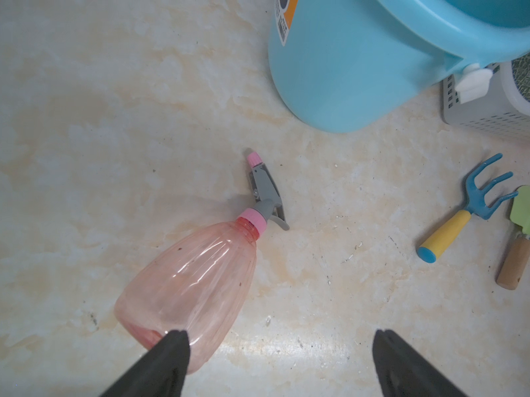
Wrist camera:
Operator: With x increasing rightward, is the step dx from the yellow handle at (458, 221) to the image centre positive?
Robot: no
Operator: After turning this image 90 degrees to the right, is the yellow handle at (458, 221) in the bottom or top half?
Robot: bottom
